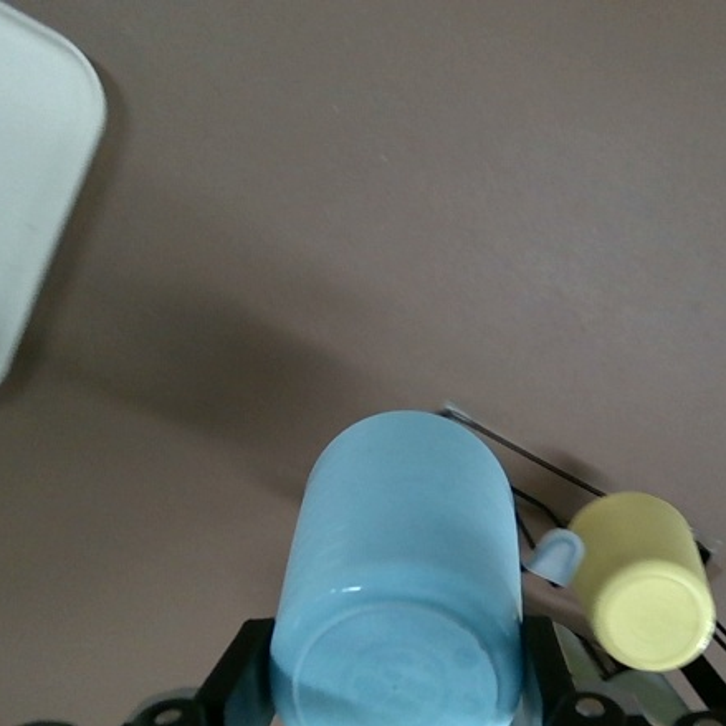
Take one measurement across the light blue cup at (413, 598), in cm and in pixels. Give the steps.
Physical size ≈ 5.4 cm
Edge pixels: (281, 598), (520, 598)
Apparent size = 520 − 281 = 239 px
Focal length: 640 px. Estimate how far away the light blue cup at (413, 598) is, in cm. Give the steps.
Distance = focal length × physical size ÷ apparent size = 640 × 5.4 ÷ 239 = 14.5 cm
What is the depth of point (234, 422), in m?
0.414
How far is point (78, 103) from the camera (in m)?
0.353
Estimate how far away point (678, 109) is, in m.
0.396
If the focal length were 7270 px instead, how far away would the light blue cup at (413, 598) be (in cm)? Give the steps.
Distance = focal length × physical size ÷ apparent size = 7270 × 5.4 ÷ 239 = 164.3 cm
